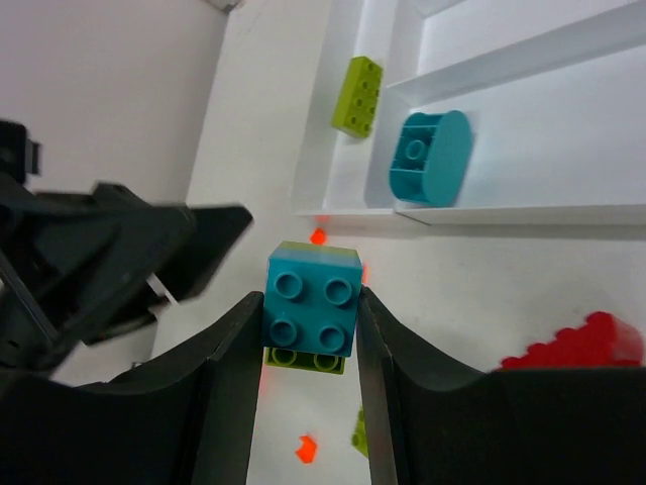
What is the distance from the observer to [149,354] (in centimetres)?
78.7

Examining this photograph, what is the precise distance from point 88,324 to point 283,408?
0.245 meters

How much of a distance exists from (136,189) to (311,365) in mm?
710

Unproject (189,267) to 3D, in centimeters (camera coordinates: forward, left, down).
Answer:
(23.8, 8.1, 1.3)

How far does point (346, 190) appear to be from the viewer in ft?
1.226

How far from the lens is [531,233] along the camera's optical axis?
0.772ft

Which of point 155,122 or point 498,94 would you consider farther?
point 155,122

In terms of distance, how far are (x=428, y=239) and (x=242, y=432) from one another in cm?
22.1

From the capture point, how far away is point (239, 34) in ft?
2.275

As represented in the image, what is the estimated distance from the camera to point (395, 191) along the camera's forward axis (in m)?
0.278

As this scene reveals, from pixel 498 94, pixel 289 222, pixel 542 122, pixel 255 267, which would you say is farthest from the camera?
pixel 255 267

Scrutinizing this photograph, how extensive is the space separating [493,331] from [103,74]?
0.763 metres

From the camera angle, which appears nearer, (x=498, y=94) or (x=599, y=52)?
(x=599, y=52)

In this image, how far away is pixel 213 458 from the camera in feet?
0.250

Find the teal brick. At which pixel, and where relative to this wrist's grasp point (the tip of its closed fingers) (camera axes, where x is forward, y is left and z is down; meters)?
(313,289), offset (-0.017, -0.001, -0.005)

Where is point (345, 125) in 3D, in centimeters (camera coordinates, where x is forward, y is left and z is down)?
(34.8, -1.8, -10.4)

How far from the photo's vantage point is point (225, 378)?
0.279 ft

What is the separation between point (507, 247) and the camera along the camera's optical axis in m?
0.245
